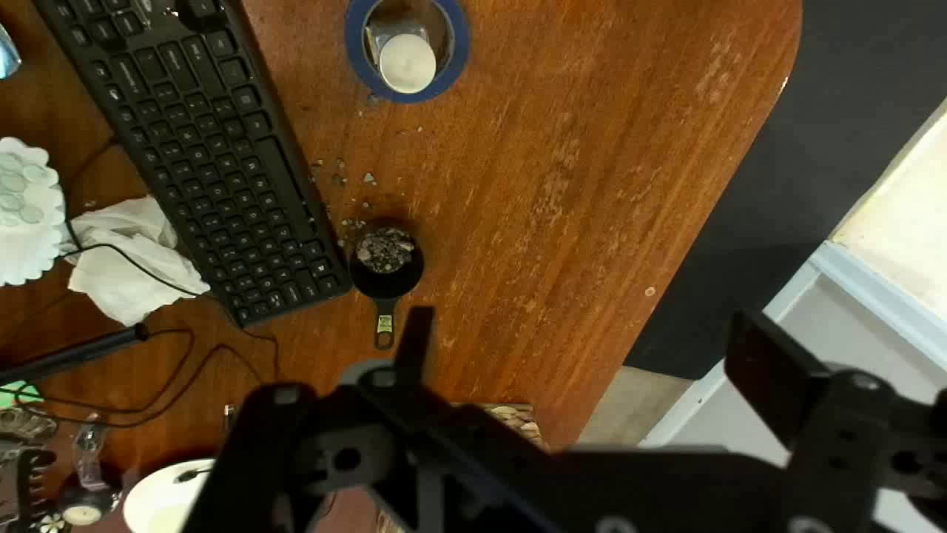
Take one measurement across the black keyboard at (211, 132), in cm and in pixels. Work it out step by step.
Actual span ≈ 14.2 cm
Edge pixels: (142, 175), (275, 94)
Span in the image = √((275 - 142)² + (175 - 94)²) = 156 px
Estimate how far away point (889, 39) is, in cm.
137.8
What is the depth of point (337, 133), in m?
0.530
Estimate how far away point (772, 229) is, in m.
1.704
